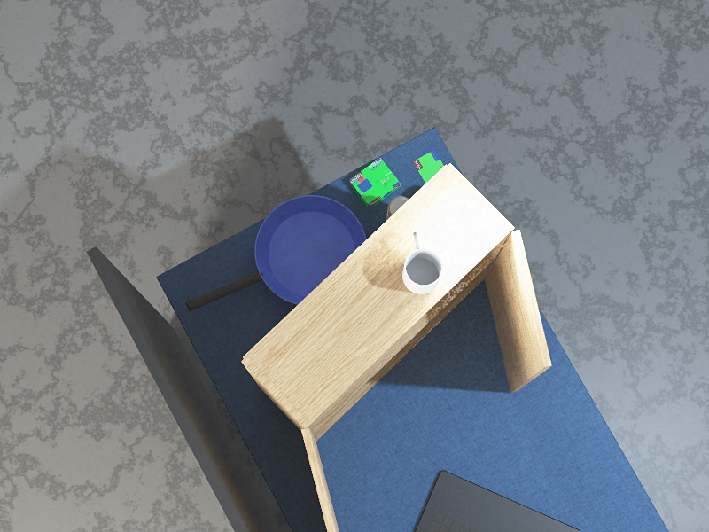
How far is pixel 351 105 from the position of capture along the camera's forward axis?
13.081ft

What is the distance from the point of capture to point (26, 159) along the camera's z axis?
3960 millimetres

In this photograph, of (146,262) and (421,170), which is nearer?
(421,170)

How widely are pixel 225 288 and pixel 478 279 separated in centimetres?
53.7

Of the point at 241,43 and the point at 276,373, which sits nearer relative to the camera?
the point at 276,373

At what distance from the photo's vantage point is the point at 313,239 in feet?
10.37

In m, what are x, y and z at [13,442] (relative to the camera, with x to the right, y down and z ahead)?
(-0.888, 0.461, 3.834)

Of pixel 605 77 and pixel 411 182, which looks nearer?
pixel 411 182

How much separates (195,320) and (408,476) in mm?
559

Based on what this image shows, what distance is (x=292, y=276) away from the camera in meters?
3.15

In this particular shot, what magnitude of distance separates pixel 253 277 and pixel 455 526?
0.67m

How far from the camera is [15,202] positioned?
3940mm

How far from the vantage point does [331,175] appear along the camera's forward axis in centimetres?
395.5

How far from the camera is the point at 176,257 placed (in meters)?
3.92

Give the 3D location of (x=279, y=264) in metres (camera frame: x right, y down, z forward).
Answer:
(-0.161, -0.003, 3.152)

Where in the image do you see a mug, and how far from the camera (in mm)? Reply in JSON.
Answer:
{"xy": [422, 269], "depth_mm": 2590}

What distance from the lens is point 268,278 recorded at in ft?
10.23

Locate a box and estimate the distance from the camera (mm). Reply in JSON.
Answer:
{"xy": [374, 183], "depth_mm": 3158}

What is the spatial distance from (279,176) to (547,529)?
4.393 feet
